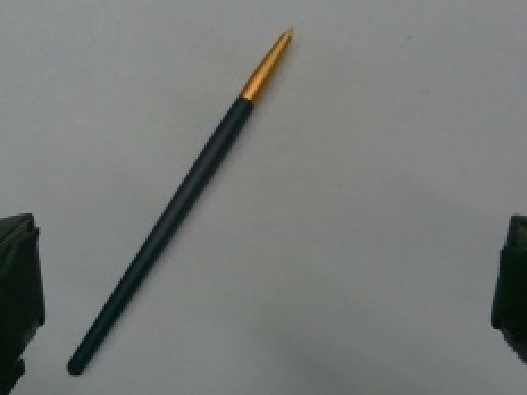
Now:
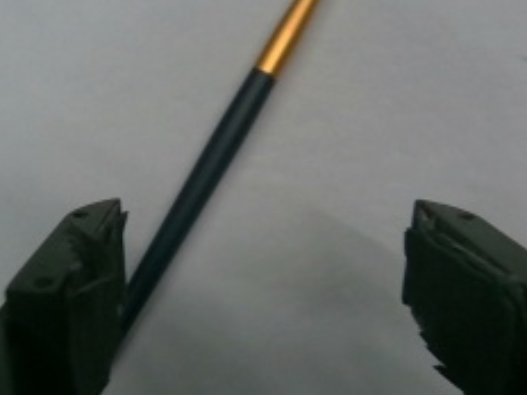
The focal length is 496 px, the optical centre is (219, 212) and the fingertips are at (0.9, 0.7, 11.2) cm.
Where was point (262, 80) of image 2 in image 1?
[243, 105]
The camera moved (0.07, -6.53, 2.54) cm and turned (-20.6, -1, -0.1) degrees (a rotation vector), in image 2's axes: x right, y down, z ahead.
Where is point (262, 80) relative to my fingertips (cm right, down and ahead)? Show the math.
Same point in image 1: (243, 105)
Lens distortion: small
Corrected for the turn = (243, 105) rotated by (20.6, 1, 0.1) degrees = (257, -108)
Disparity in y = -108 − 80 = -188 px
Pixels from centre = -108 − 212 = -320 px
Depth = (focal length × move down − pixels from centre × move ahead) ÷ disparity = (496 × (-6.53) − (-320) × 2.54) ÷ (-188) = (-3238.88 − (-812.8)) ÷ (-188) = -2426.08 ÷ (-188) = 12.9 cm
Right of the camera = (x − centre x) × depth ÷ focal length = (262 − 219) × 12.9 ÷ 496 = 1.1 cm
Down from the camera = (y − centre y) × depth ÷ focal length = (80 − 212) × 12.9 ÷ 496 = -3.4 cm
Offset = (right, down, depth) − fingertips = (1.1, -3.4, 12.9) − (0.9, 0.7, 11.2) = (0.2, -4.1, 1.7) cm
Would closing now pinch that exact spot? no
